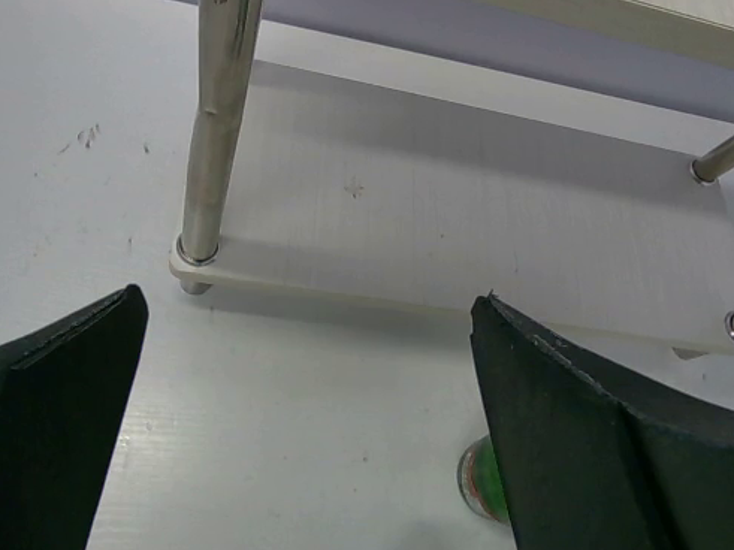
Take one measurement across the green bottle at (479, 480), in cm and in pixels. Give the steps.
Real size ≈ 4.9 cm
Edges: (472, 446), (487, 517)
Size in the image = √((487 − 472)² + (517 − 446)²) = 73 px
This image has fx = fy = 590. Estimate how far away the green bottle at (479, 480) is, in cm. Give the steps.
Distance = focal length × real size / size in the image = 590 × 4.9 / 73 = 39.6 cm
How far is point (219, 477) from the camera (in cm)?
41.3
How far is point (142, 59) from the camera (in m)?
0.545
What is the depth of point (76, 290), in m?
0.443
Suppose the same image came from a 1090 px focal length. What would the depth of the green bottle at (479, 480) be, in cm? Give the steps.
Distance = focal length × real size / size in the image = 1090 × 4.9 / 73 = 73.2 cm
